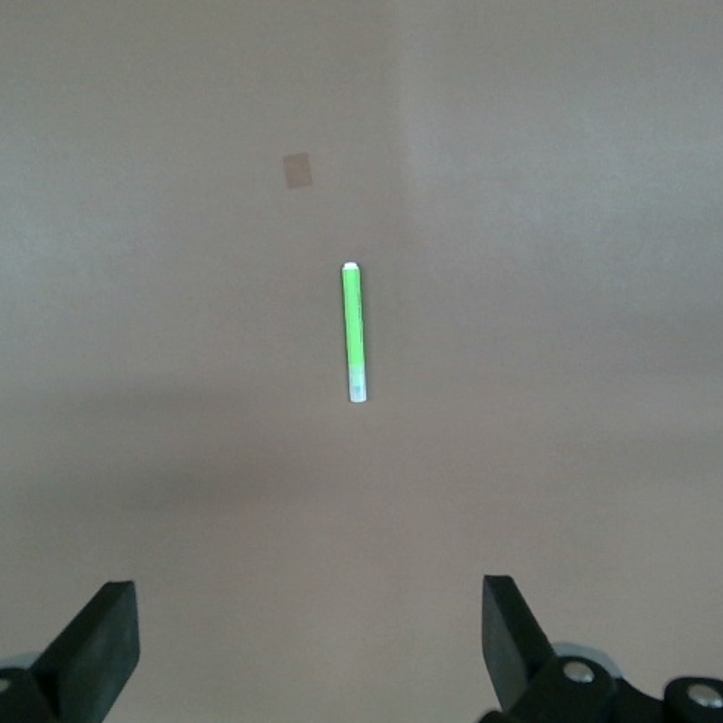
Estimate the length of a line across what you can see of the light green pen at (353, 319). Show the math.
Actual size: about 13.3 cm
Endpoints: (350, 262), (358, 401)
Apparent size = sqrt((358 - 350)^2 + (401 - 262)^2) = 139 px
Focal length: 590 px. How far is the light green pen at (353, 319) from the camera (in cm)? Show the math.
Depth = focal length * actual size / apparent size = 590 * 13.3 / 139 = 56.5 cm
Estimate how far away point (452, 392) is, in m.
0.569
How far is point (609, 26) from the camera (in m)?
0.513
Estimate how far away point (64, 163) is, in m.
0.545
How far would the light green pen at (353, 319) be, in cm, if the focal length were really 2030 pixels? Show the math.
Depth = focal length * actual size / apparent size = 2030 * 13.3 / 139 = 194.2 cm
